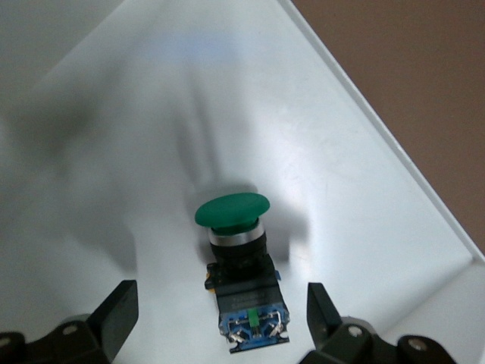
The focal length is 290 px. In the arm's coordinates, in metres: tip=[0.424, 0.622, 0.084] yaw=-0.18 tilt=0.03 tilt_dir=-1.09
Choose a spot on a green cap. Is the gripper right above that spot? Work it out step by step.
Green cap: pixel (233, 214)
Spot straight below the gripper: (225, 289)
Gap right in the image: about 0.006 m
Gap up in the image: about 0.047 m
Image right, in the arm's axes = (cos(yaw), sin(yaw)) = (cos(-0.18), sin(-0.18)) = (0.984, -0.179)
Image up, in the arm's axes = (-sin(yaw), cos(yaw)) = (0.179, 0.984)
Move = gap right * image right + gap up * image up = 0.006 * (0.984, -0.179) + 0.047 * (0.179, 0.984) = (0.014, 0.045) m
Goal = tip + move = (0.424, 0.622) + (0.014, 0.045) = (0.438, 0.667) m
Distance to move = sqrt(0.014^2 + 0.045^2) = 0.047 m
Lined up (within 0.02 m)? 0.047 >= 0.02, so no
